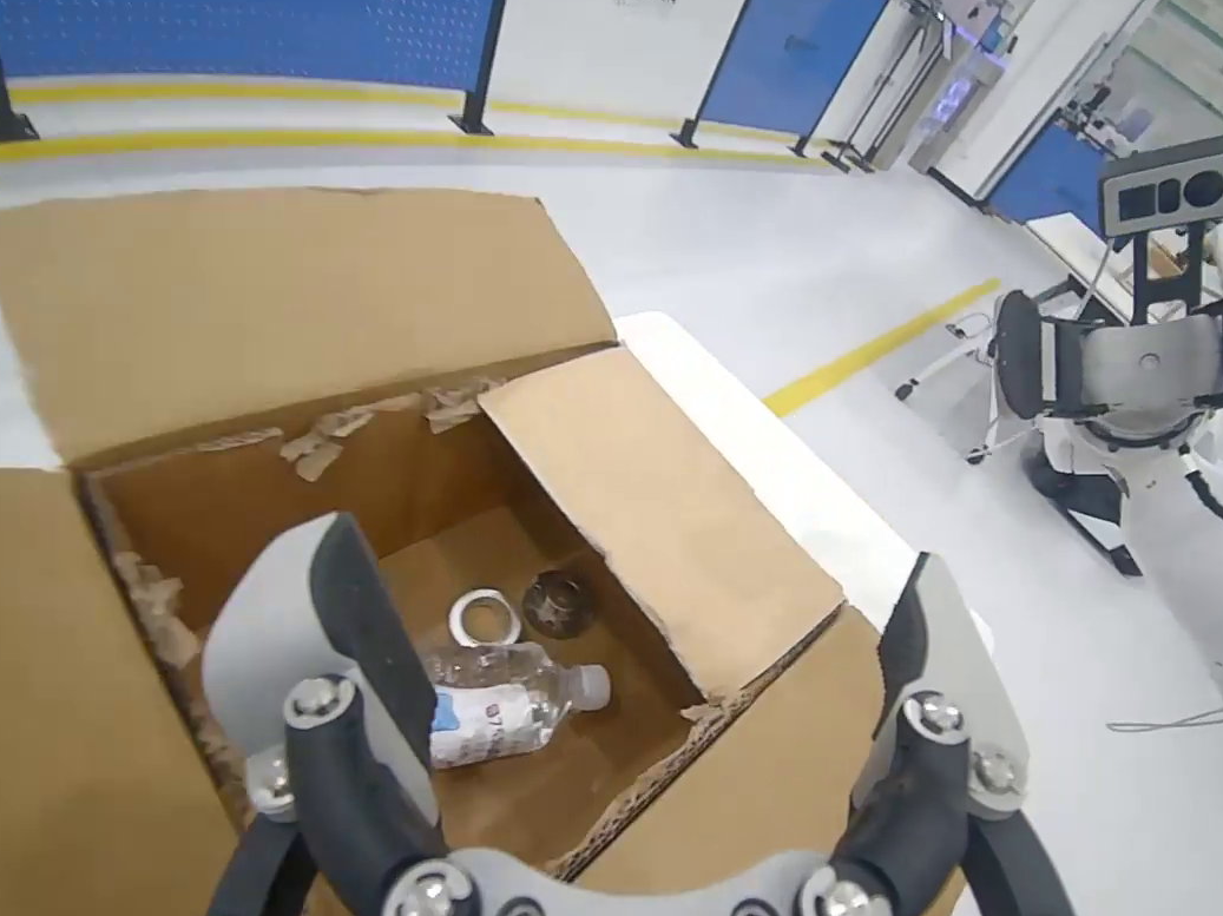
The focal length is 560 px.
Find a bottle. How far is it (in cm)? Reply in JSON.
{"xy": [500, 700], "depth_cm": 33.2}
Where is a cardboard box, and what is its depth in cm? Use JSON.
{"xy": [249, 363], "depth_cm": 25.0}
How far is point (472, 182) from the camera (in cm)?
204.5
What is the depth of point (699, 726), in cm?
26.4
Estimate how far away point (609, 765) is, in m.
0.383
